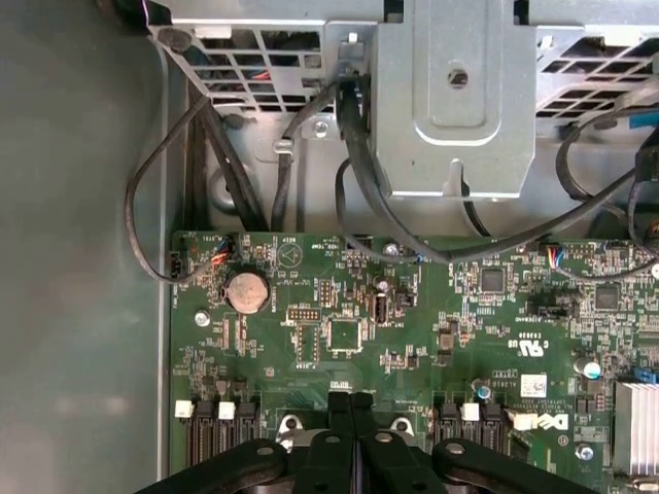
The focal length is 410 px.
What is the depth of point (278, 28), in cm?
13.1
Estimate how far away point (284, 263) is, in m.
0.207
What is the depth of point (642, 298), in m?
0.204
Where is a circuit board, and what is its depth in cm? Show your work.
Pixel: (417, 333)
Edges: (171, 349), (651, 372)
Size in the image = sqrt((651 - 171)^2 + (372 - 349)^2) = 481 px
Physical size: about 24.0 cm
Depth = focal length * physical size / size in the image = 410 * 24.0 / 481 = 20.5 cm
